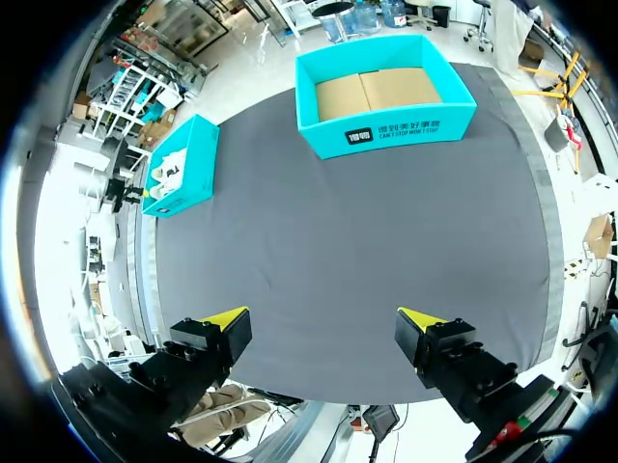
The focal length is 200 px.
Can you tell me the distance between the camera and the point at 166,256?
2.297ft

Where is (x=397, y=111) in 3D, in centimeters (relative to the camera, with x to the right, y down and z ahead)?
(13.5, -23.4, 30.6)

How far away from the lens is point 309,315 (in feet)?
1.539

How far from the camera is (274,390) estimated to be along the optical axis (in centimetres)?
48.6

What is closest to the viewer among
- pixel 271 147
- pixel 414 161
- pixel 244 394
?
pixel 414 161

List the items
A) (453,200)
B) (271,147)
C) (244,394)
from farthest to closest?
(244,394) > (271,147) > (453,200)

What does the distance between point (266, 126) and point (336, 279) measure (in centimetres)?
50.6

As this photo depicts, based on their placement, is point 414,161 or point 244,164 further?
point 244,164

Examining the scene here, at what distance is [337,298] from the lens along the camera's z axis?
451mm

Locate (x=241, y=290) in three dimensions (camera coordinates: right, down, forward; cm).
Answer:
(-23.8, 15.5, 53.9)

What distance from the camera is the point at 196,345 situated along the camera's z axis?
69 mm

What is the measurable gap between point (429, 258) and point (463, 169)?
9.06 inches

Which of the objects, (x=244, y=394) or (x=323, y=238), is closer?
(x=323, y=238)

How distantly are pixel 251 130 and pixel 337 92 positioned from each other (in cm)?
30.6

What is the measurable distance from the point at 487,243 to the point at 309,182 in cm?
45.5

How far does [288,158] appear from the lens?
0.521 m

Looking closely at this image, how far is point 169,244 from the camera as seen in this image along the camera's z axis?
69.4cm

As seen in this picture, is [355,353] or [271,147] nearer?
[355,353]

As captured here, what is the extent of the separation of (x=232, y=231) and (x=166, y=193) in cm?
35.8

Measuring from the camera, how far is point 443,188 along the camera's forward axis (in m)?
0.392

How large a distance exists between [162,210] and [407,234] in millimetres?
866

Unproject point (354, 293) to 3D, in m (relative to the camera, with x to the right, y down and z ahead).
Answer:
(0.068, 0.126, 0.439)

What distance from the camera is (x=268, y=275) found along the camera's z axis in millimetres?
512
